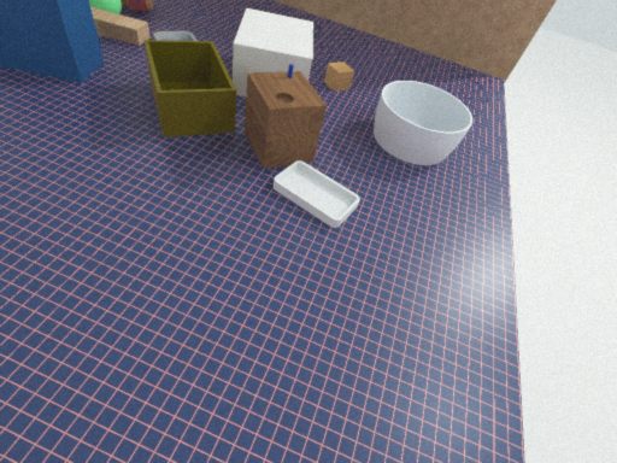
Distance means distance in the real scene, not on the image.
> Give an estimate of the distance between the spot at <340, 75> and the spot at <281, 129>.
~20.3 cm
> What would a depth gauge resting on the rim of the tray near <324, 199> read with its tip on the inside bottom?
~0.8 cm
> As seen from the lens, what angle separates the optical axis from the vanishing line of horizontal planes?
~49°
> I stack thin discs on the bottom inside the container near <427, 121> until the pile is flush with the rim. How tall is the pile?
~4.9 cm
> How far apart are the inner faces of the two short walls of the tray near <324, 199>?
~7.4 cm
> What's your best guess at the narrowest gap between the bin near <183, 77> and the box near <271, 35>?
~1.6 cm
